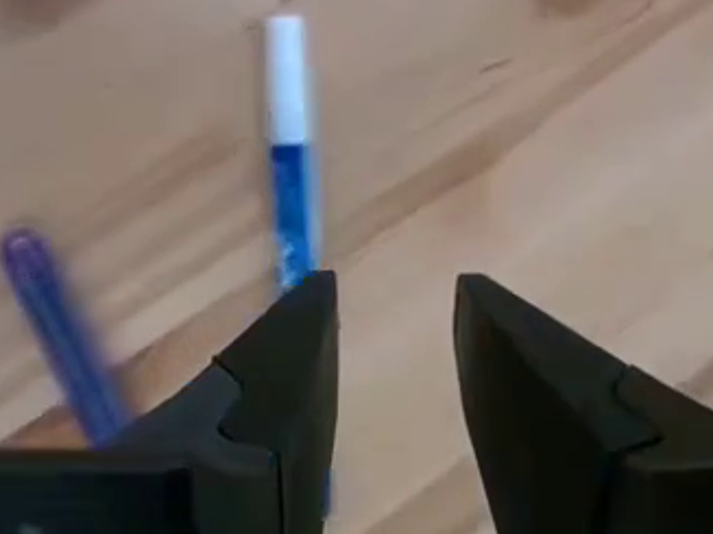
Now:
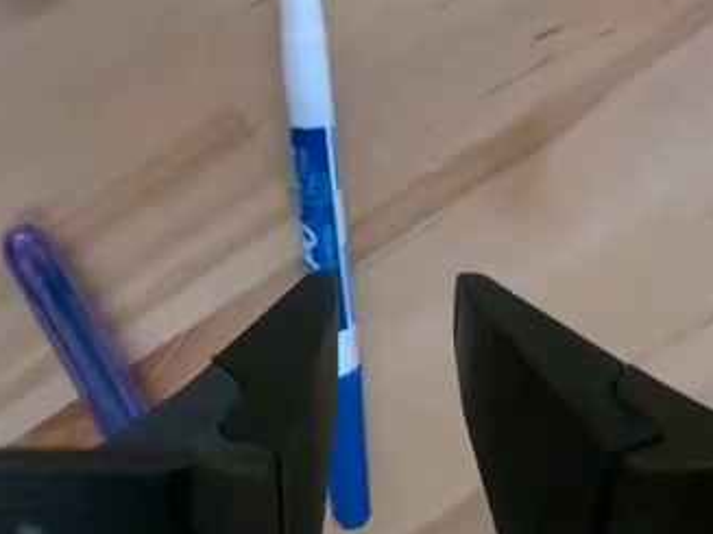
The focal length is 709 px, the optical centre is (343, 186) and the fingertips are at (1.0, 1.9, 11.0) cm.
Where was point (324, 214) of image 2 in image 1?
[299, 225]
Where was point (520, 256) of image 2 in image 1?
[465, 266]
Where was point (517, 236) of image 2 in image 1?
[462, 248]
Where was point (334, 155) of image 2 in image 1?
[309, 171]
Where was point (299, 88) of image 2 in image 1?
[281, 108]
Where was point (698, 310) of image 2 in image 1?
[614, 317]
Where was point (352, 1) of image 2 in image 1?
[328, 33]
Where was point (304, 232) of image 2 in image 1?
[280, 241]
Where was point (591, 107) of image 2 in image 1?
[528, 134]
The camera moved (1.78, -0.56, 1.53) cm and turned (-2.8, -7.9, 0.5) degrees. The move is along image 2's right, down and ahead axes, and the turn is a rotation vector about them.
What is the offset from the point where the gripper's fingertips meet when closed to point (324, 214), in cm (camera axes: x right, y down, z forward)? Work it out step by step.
In image 1: (299, 225)
Lens distortion: small
Corrected for the turn = (299, 225) rotated by (2.8, 7.9, -0.5) degrees = (397, 190)
Parallax in x = 397 - 324 = 73 px
Pixels from centre = 397 - 343 = 54 px
Depth = (focal length · move right - pixels from centre · move ahead) / parallax = (709 · 1.78 - 54 · 1.53) / 73 = (1262.02 - 82.62) / 73 = 1179.4 / 73 = 16.2 cm
Right of the camera = (x - centre x) · depth / focal length = (324 - 343) · 16.2 / 709 = -0.4 cm
Down from the camera = (y - centre y) · depth / focal length = (214 - 186) · 16.2 / 709 = 0.6 cm
Offset = (right, down, depth) - fingertips = (-0.4, 0.6, 16.2) - (1.0, 1.9, 11.0) = (-1.4, -1.3, 5.2) cm
Would closing now pinch that exact spot? no
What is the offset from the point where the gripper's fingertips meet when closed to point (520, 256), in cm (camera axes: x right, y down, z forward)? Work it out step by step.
In image 1: (465, 266)
Lens distortion: small
Corrected for the turn = (465, 266) rotated by (2.8, 7.9, -0.5) degrees = (569, 232)
Parallax in x = 569 - 520 = 49 px
Pixels from centre = 569 - 343 = 226 px
Depth = (focal length · move right - pixels from centre · move ahead) / parallax = (709 · 1.78 - 226 · 1.53) / 49 = (1262.02 - 345.78) / 49 = 916.24 / 49 = 18.7 cm
Right of the camera = (x - centre x) · depth / focal length = (520 - 343) · 18.7 / 709 = 4.7 cm
Down from the camera = (y - centre y) · depth / focal length = (256 - 186) · 18.7 / 709 = 1.8 cm
Offset = (right, down, depth) - fingertips = (4.7, 1.8, 18.7) - (1.0, 1.9, 11.0) = (3.7, -0.1, 7.7) cm
Would closing now pinch that exact spot? no
